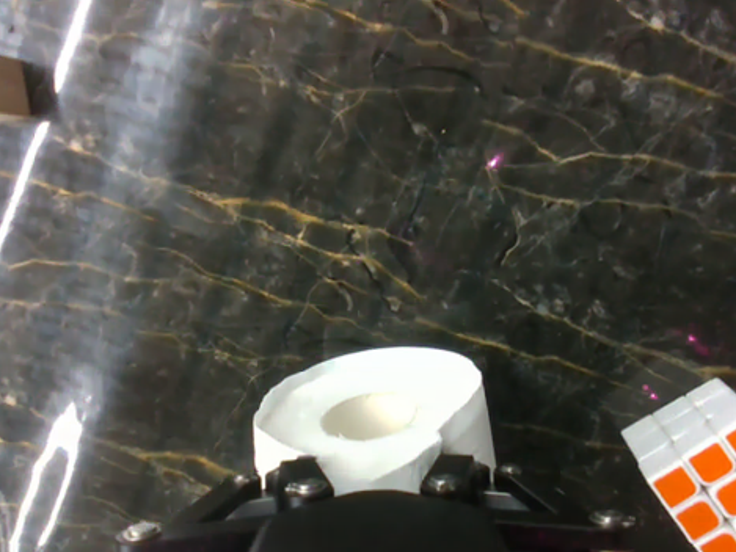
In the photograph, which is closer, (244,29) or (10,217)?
(244,29)

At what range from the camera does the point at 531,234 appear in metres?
0.355

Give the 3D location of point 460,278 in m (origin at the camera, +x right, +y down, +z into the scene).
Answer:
(0.048, 0.001, 0.363)

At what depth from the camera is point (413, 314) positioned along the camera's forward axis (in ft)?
1.210

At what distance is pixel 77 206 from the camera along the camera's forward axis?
38.2cm

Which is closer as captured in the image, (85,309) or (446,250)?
(446,250)

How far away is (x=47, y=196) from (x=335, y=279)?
0.159 meters

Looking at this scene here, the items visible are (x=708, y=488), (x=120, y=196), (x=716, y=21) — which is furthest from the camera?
(x=120, y=196)

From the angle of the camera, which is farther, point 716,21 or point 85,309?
point 85,309

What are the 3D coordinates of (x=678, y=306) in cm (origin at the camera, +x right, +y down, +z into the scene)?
(15.5, 1.5, 35.1)

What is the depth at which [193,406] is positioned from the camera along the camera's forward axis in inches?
15.42

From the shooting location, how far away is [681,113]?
337 millimetres

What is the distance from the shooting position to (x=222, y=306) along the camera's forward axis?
381 millimetres

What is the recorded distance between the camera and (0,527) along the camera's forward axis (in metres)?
0.418

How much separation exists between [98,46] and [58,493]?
0.810 feet

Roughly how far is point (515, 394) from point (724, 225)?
133mm

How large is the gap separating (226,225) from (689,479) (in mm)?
252

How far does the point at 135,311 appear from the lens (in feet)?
1.271

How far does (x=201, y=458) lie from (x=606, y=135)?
273 millimetres

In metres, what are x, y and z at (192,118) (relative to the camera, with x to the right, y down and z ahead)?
(-0.090, -0.081, 0.367)

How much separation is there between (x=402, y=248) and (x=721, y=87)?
17.1 cm

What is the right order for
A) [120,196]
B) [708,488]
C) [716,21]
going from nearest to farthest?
[708,488] → [716,21] → [120,196]

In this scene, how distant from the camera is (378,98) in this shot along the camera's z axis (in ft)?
1.161
